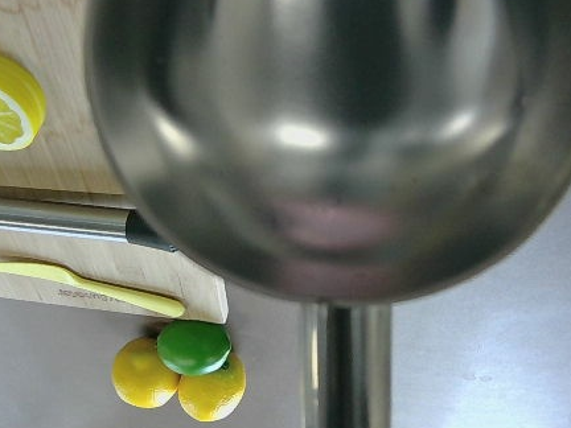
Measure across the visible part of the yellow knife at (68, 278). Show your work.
Actual span ≈ 15.9 cm
Endpoints: (2, 261), (183, 309)
Span in pixels = √((183 - 2)² + (309 - 261)²) = 187 px
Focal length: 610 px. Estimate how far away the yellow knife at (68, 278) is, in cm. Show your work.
Distance = focal length · actual span / span in pixels = 610 · 15.9 / 187 = 51.9 cm
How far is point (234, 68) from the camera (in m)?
0.116
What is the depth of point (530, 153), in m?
0.126
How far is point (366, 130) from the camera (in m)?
0.115
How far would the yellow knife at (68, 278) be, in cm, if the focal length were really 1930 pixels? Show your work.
Distance = focal length · actual span / span in pixels = 1930 · 15.9 / 187 = 164.1 cm
